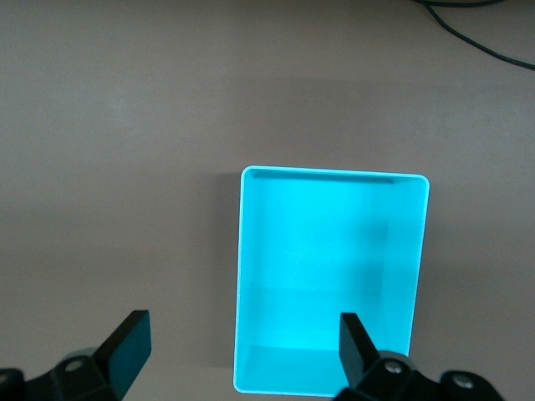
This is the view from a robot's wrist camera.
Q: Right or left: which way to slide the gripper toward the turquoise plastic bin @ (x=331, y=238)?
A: right
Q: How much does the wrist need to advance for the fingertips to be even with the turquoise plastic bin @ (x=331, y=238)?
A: about 35.4 centimetres
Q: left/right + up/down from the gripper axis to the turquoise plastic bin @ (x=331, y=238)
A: right by 11.4 centimetres / down by 4.1 centimetres
